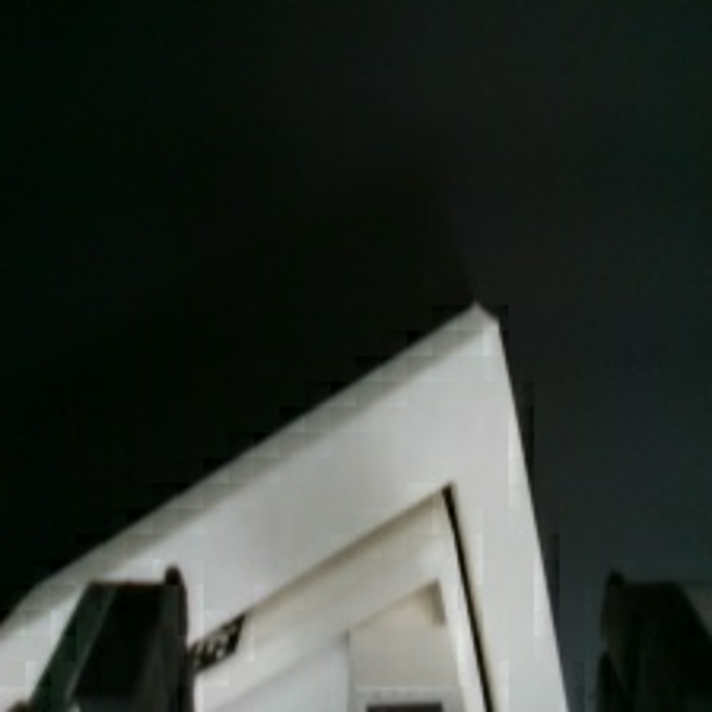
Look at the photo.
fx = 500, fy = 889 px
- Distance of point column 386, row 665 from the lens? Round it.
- 14 cm.
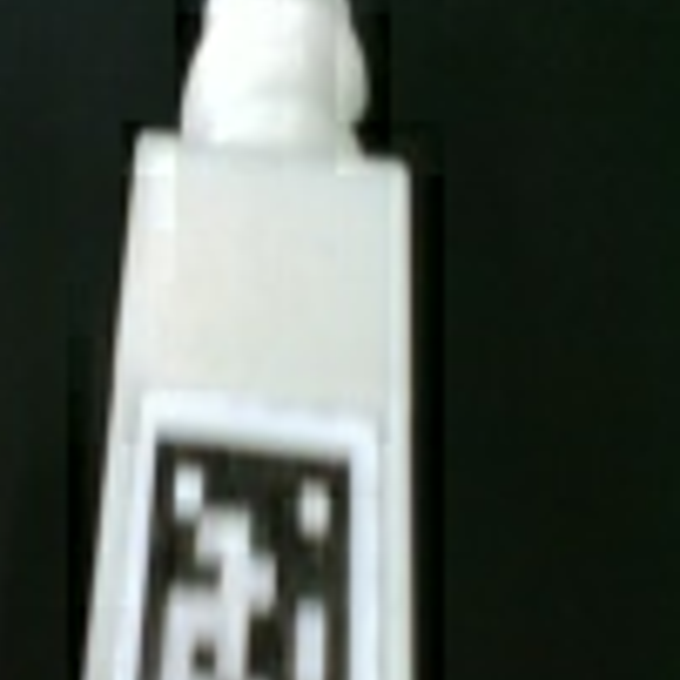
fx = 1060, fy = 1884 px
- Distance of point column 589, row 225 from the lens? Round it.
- 16 cm.
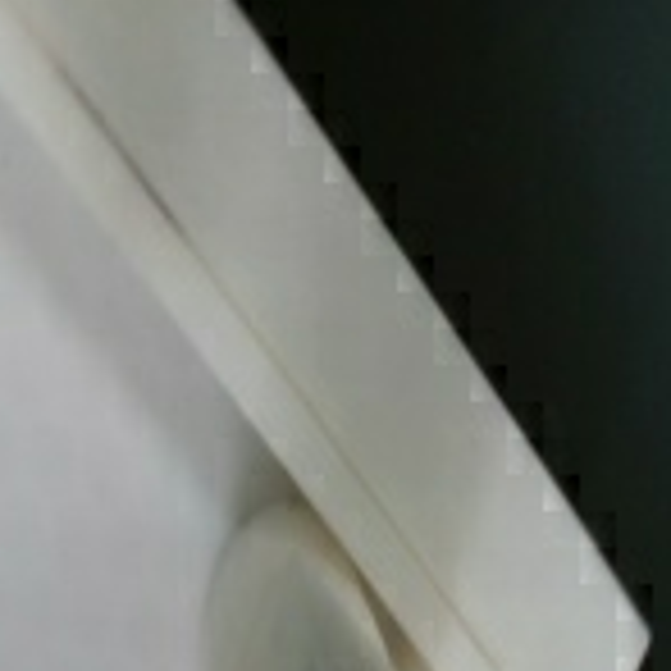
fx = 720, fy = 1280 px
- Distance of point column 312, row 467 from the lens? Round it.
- 12 cm.
